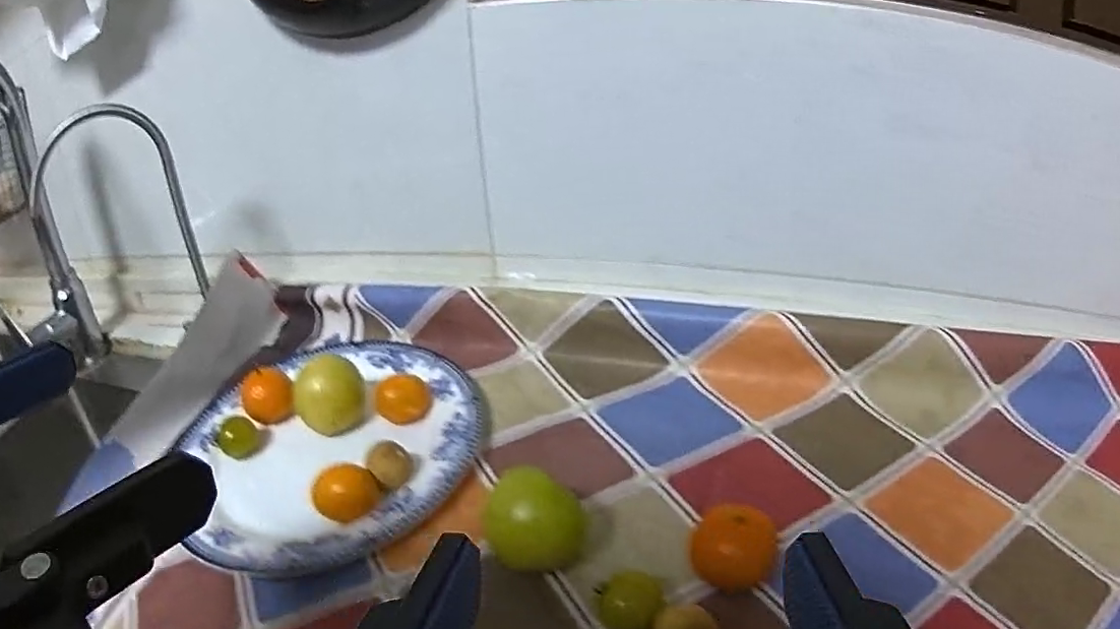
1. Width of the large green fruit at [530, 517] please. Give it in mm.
about 48 mm
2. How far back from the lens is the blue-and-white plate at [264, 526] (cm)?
about 30.5 cm
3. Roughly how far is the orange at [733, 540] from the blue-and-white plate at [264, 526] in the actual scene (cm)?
about 25.6 cm
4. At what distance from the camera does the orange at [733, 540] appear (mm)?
about 269 mm
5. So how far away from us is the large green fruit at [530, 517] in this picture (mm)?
about 273 mm
